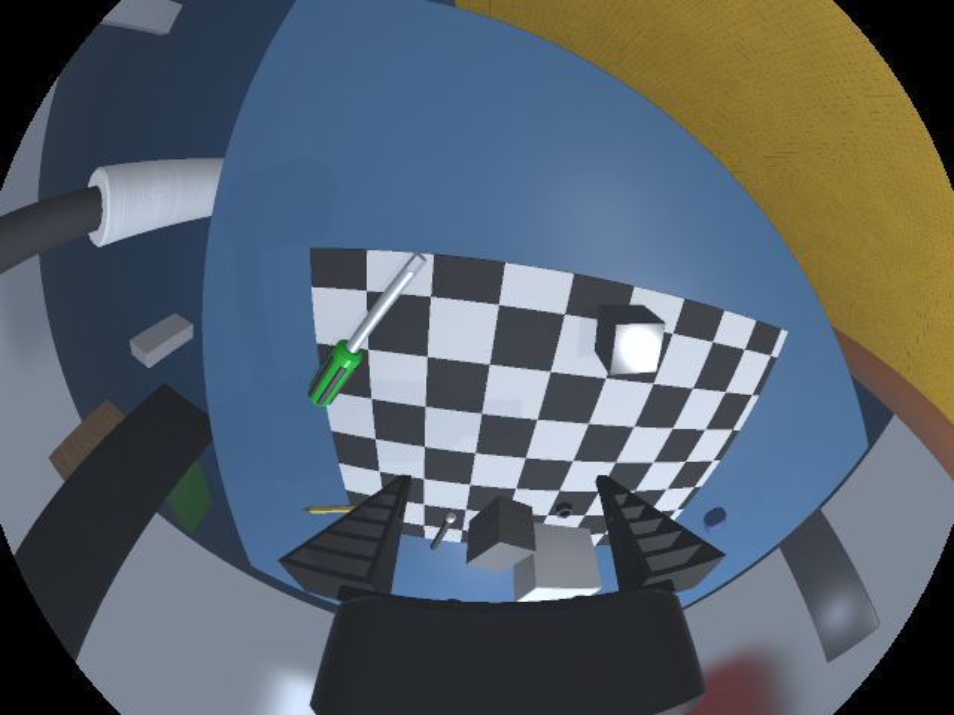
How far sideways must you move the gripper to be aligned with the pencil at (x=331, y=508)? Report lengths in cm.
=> 17.8 cm to the left
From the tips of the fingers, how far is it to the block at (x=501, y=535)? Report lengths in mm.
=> Approx. 139 mm
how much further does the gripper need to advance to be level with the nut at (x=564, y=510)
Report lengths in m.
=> Approx. 0.090 m
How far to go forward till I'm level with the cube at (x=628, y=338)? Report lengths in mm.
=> Approx. 56 mm
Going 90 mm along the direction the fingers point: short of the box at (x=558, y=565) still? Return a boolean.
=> False
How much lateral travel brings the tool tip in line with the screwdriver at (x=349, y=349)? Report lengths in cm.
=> 9.7 cm to the left
